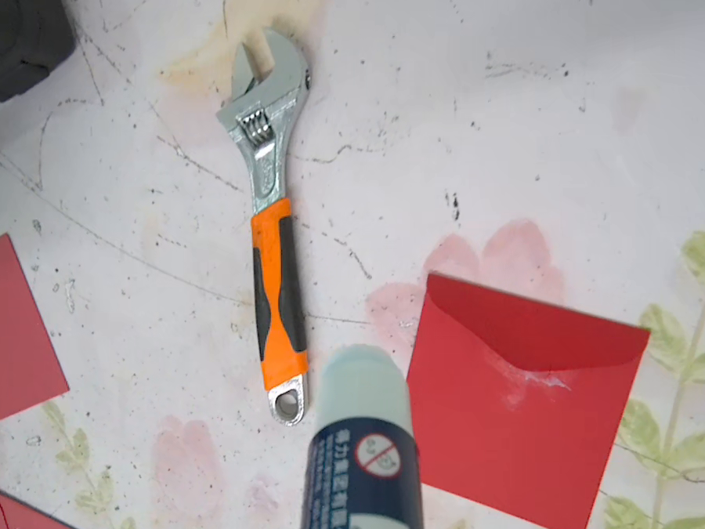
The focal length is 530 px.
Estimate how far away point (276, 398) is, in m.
0.310
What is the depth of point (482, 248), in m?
0.270
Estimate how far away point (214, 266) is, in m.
0.318
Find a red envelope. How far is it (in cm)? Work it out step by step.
Position in the image: (524, 371)
Edges: (486, 504), (540, 301)
Apparent size = √((540 - 486)² + (504 - 301)²) = 210 px
True size ≈ 10.8 cm
Distance = focal length × true size / apparent size = 530 × 10.8 / 210 = 27.3 cm
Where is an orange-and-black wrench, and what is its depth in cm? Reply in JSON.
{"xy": [258, 117], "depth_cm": 28.3}
